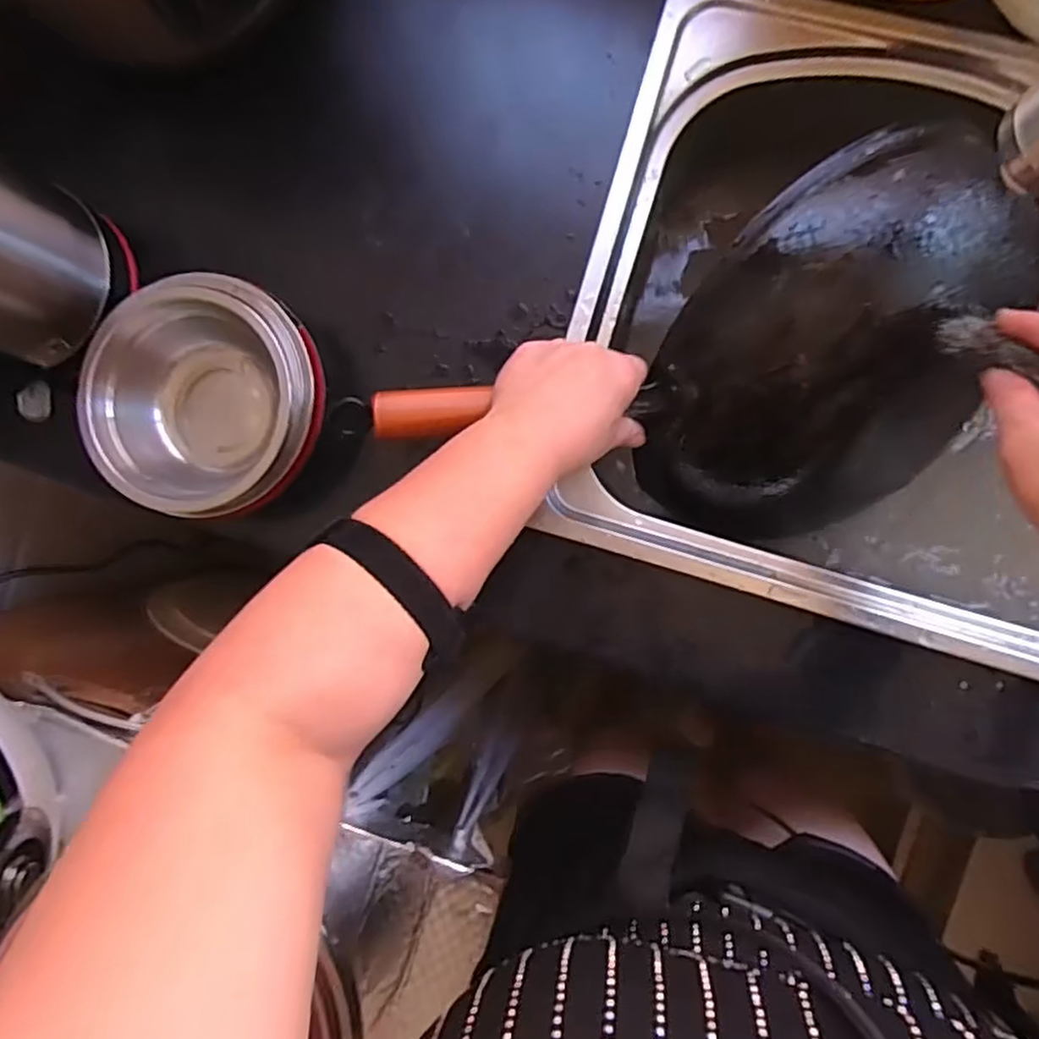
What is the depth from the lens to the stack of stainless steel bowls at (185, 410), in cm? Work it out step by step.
Edges: (75, 398), (324, 398)
Real span across the view ≈ 18.2 cm
Span in pixels = 324 − 75 = 249 px
Focal length ≈ 680 px
Distance = focal length × real span / span in pixels = 680 × 18.2 / 249 = 49.7 cm
